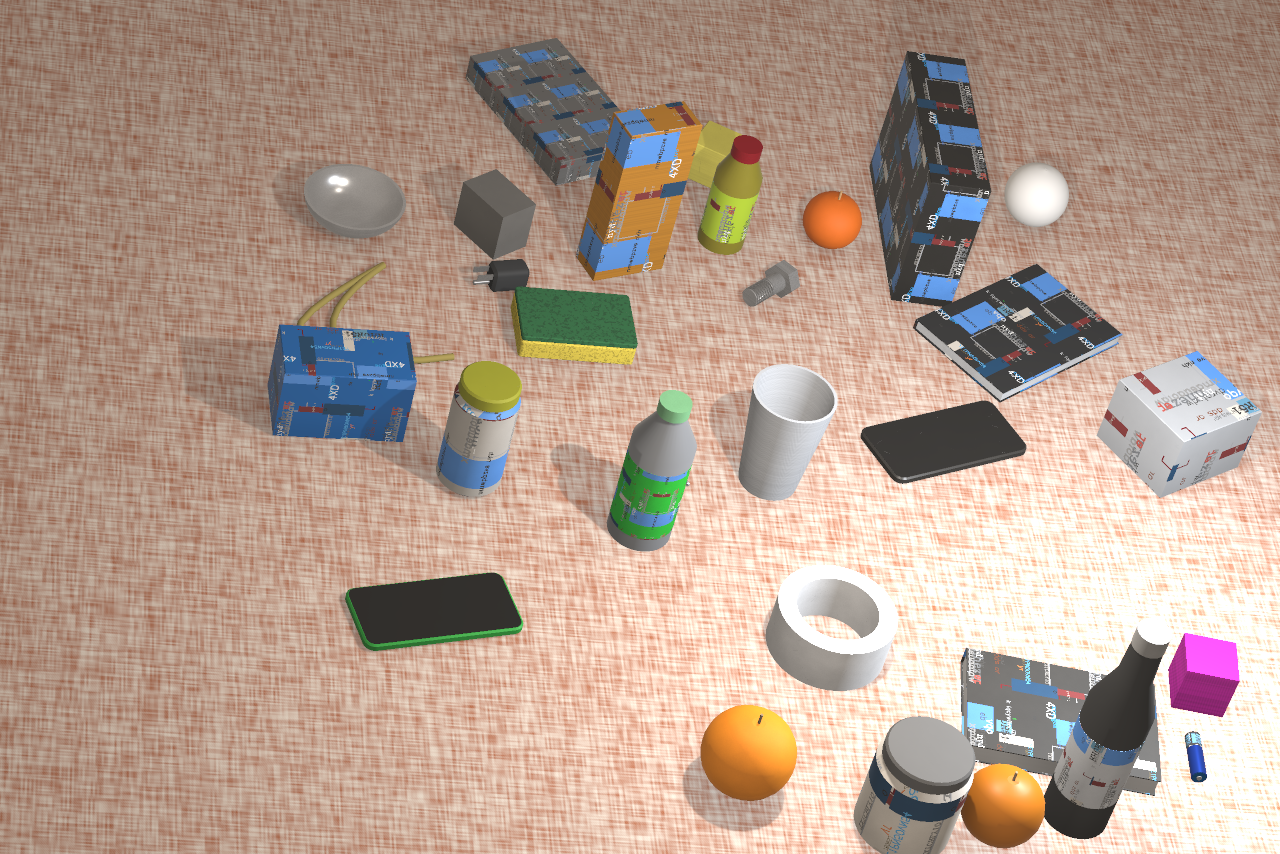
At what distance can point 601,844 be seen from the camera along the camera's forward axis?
9.725ft

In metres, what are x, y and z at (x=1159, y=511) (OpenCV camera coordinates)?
(0.502, 0.082, 3.431)

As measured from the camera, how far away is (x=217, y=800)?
2910 mm

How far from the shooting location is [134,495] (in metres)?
3.149

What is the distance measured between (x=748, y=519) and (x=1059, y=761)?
40.2 centimetres

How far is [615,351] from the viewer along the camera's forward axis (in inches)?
134.09

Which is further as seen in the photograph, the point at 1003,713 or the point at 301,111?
the point at 301,111

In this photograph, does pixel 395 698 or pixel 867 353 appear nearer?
pixel 395 698

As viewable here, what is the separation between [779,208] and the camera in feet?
11.990

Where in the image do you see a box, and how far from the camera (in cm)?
(341,383), 321.1 cm

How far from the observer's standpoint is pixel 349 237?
345.6cm

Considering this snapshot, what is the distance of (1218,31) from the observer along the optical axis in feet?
13.368

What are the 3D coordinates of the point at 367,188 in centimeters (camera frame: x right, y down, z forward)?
(-27.0, -23.6, 351.4)

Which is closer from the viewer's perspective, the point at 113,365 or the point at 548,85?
the point at 113,365

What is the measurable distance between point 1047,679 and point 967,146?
2.010 ft

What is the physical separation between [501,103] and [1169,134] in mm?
766

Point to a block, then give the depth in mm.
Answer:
(1203, 675), 3203 mm

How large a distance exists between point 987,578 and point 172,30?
1.035 meters

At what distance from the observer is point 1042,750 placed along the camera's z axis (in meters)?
3.128
